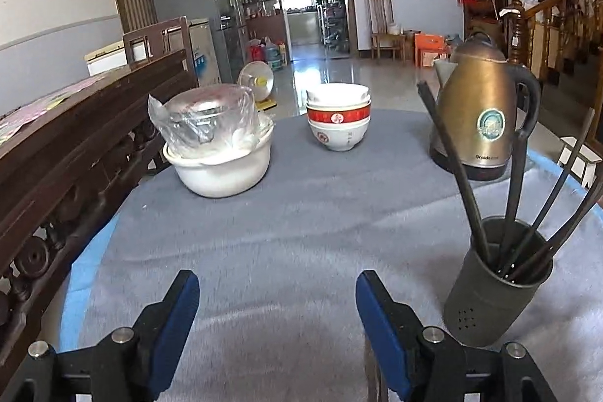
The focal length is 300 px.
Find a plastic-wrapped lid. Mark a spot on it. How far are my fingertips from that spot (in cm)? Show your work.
Where the fingertips would meet: pixel (274, 277), depth: about 13.1 cm
Plastic-wrapped lid: pixel (205, 121), depth: about 39.8 cm
Ahead = object depth - fingertip depth = 39.8 - 13.1 = 26.7 cm
Right of the fingertips: about -9.4 cm
Down from the fingertips: about -14.0 cm
Straight-line distance = sqrt(ahead^2 + right^2 + down^2) = sqrt(26.7^2 + (-9.4)^2 + (-14.0)^2) = 31.6 cm
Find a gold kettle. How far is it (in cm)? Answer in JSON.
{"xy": [477, 103], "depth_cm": 36.1}
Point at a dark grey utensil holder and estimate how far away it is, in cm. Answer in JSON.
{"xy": [482, 306], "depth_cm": 18.8}
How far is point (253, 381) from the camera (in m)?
0.232
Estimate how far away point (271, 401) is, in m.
0.214
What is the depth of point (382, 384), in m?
0.208
